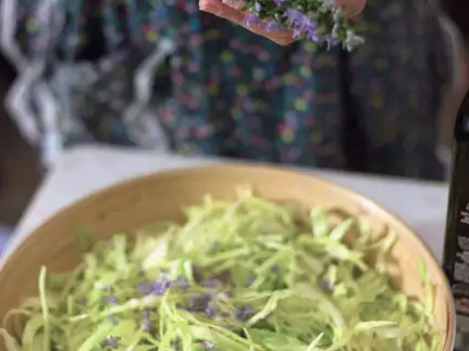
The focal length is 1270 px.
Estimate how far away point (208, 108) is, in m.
1.091
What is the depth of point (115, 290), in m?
0.861
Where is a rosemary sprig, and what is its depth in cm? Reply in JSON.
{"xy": [276, 1], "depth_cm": 70.8}
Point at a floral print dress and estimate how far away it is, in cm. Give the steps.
Location: (227, 76)
Opposite edges: (2, 50), (443, 89)
Size in pixels = √((443 - 2)² + (89 - 50)²) = 443 px
Physical size ≈ 38.1 cm
Distance from the camera = focal length × physical size / size in pixels = 1270 × 38.1 / 443 = 109.2 cm
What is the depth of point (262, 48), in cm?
103.2
